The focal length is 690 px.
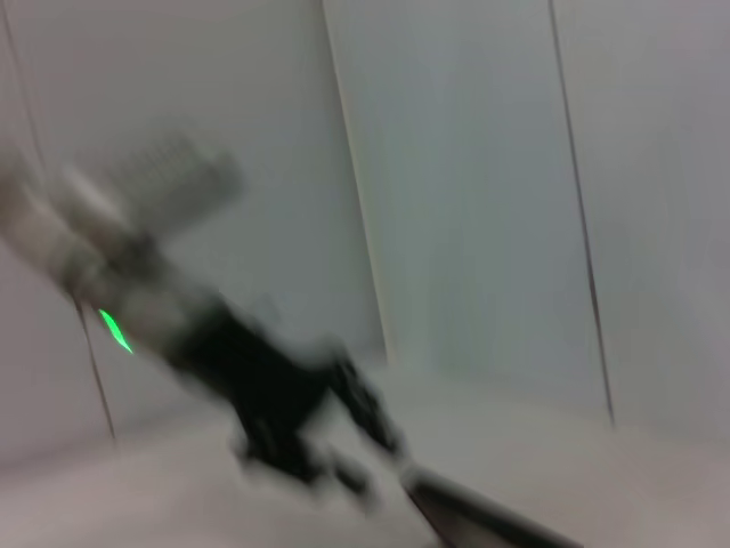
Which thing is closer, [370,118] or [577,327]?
[577,327]

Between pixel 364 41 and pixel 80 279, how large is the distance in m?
0.607

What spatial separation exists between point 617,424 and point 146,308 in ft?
1.587

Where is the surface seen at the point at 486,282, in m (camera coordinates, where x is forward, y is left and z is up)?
(0.839, -0.138, -0.008)

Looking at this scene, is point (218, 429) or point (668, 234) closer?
point (668, 234)

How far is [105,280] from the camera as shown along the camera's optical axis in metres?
0.477

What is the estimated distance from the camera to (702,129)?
1.853ft

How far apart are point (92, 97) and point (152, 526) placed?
0.530 m

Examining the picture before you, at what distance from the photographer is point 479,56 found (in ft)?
2.525

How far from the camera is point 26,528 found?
70.9cm

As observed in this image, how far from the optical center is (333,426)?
0.850 meters

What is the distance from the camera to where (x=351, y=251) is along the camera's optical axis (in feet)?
3.480

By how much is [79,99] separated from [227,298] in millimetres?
316

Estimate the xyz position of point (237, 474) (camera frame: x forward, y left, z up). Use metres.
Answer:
(0.754, 0.146, -0.215)

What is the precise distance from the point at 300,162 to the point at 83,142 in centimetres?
29.2

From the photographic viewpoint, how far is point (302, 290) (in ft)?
3.368

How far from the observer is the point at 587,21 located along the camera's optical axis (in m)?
0.638

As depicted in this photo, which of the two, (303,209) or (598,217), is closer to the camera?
(598,217)

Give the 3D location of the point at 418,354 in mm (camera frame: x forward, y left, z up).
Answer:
(1017, -67, -116)

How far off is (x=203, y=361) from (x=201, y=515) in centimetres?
28.4

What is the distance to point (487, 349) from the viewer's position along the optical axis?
866 millimetres
